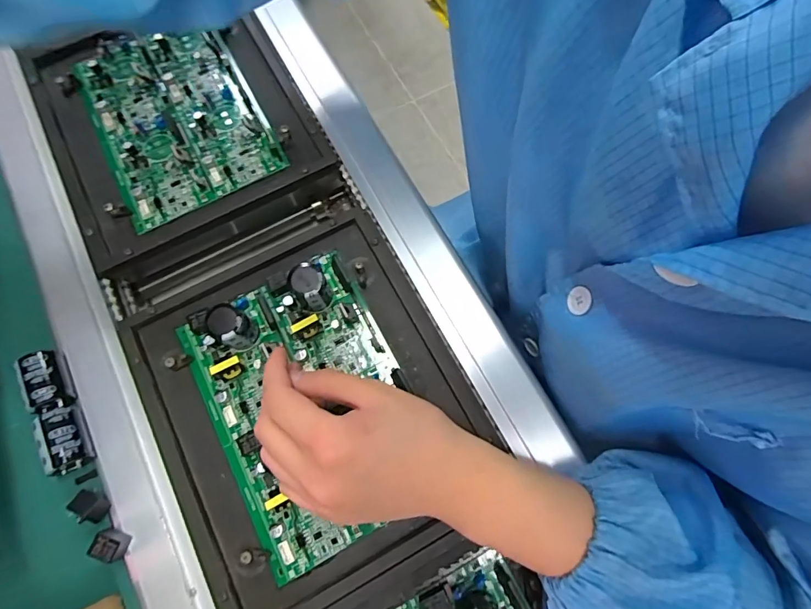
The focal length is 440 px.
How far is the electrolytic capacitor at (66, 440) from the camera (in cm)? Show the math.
Endpoints: (51, 409), (70, 471)
Actual size: about 4.9 cm
Size in the image = sqrt((70 - 51)^2 + (471 - 409)^2) = 65 px
Depth = focal length * actual size / size in the image = 440 * 4.9 / 65 = 33.2 cm
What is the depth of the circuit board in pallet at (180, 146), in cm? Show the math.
Endpoints: (119, 35), (199, 208)
Actual size: about 18.6 cm
Size in the image = sqrt((199 - 119)^2 + (208 - 35)^2) = 191 px
Depth = focal length * actual size / size in the image = 440 * 18.6 / 191 = 42.8 cm
